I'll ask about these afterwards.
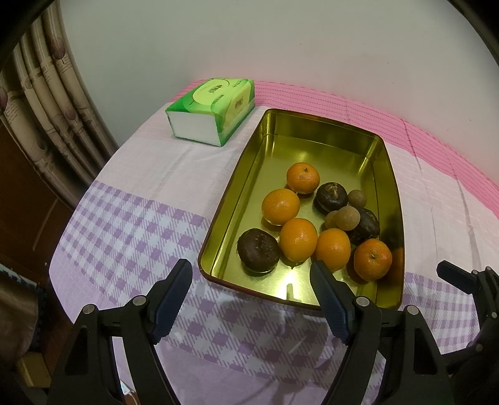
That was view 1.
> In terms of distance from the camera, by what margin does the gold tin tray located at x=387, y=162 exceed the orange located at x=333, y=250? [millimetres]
34
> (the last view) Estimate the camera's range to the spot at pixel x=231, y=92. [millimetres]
253
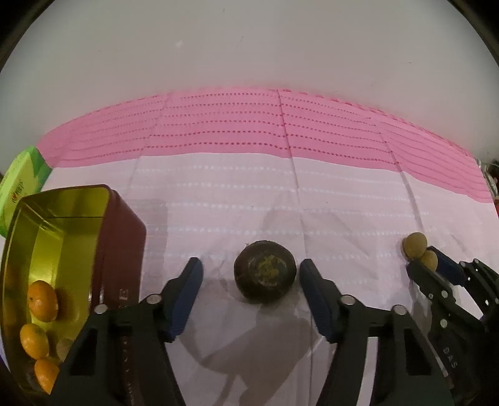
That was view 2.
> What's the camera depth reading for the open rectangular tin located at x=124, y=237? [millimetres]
102
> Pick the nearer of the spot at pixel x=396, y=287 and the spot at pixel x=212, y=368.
spot at pixel x=212, y=368
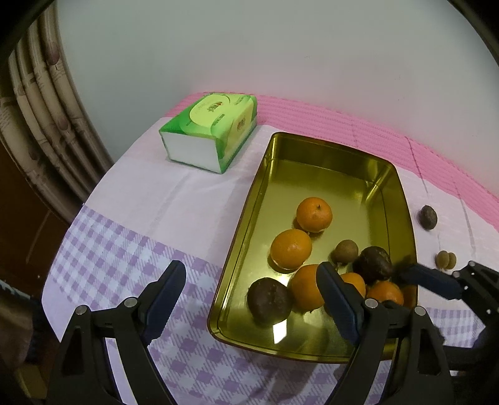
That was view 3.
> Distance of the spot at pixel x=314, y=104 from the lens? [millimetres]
370
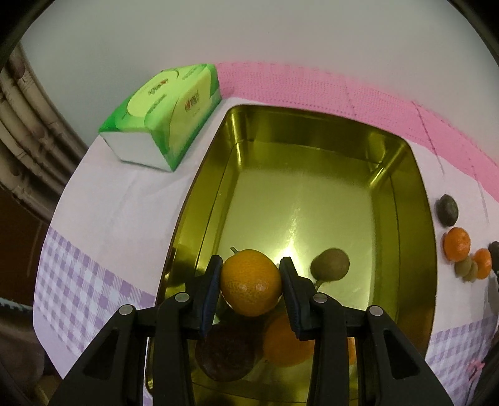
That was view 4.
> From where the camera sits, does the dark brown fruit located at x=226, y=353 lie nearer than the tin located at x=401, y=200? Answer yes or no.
yes
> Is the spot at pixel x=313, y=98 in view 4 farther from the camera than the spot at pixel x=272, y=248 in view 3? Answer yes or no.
yes
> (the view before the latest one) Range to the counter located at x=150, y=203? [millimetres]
228
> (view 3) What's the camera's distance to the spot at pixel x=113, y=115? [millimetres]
568
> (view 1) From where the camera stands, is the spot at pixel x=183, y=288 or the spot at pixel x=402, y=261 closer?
spot at pixel x=183, y=288
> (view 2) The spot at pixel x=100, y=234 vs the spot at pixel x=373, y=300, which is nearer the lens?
spot at pixel x=100, y=234
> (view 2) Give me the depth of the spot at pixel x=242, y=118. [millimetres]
202
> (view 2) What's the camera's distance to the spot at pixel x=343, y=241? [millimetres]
137
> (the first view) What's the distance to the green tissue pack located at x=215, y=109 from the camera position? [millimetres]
229
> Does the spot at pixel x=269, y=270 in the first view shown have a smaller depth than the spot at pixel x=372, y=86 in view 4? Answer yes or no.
yes
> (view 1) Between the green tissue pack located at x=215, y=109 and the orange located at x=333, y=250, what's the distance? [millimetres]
221
